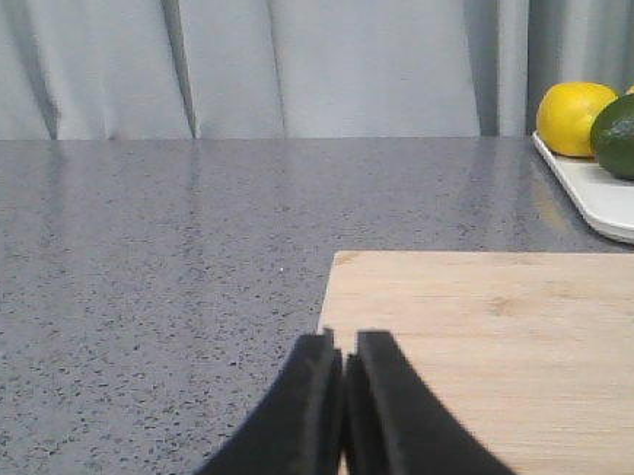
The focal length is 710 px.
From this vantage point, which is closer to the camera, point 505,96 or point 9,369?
point 9,369

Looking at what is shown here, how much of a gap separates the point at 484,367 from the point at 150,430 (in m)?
0.129

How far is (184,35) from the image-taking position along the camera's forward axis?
664mm

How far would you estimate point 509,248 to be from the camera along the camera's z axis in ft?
1.396

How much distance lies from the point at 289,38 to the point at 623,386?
49.7 centimetres

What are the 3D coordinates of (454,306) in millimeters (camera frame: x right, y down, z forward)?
(62, 31, 323)

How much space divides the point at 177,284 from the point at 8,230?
6.23 inches

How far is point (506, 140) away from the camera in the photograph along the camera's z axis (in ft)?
2.192

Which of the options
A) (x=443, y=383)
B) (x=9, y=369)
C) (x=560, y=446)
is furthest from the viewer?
(x=9, y=369)

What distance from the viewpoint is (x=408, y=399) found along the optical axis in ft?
0.313

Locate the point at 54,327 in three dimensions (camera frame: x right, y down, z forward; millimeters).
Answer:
(-127, 43, 356)

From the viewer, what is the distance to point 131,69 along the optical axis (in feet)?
2.239

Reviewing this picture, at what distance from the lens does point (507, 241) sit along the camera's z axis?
0.436 metres

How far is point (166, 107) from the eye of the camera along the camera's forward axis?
27.41 inches

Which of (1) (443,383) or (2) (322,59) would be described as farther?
(2) (322,59)

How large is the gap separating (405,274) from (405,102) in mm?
363

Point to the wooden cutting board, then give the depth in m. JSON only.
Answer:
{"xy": [576, 362], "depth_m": 0.278}

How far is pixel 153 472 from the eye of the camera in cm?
25.2
